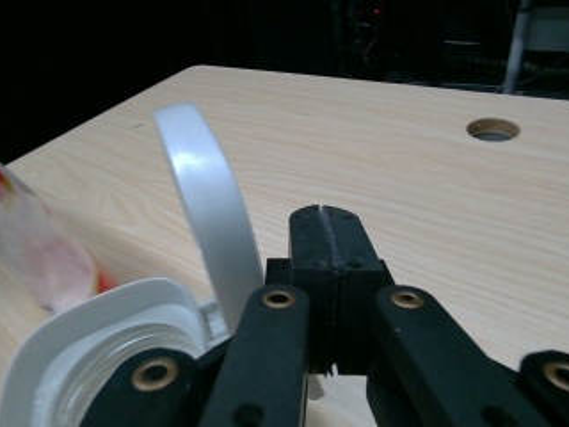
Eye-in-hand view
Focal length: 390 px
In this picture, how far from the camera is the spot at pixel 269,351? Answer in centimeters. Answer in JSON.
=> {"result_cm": 5.8}
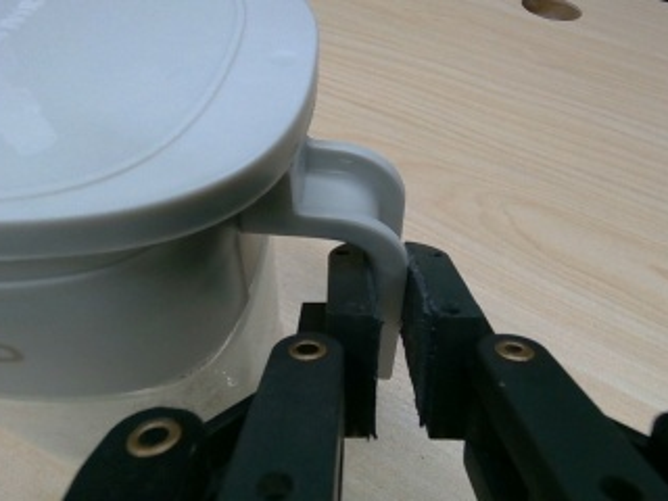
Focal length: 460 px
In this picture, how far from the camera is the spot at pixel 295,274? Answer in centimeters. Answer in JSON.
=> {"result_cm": 18.6}
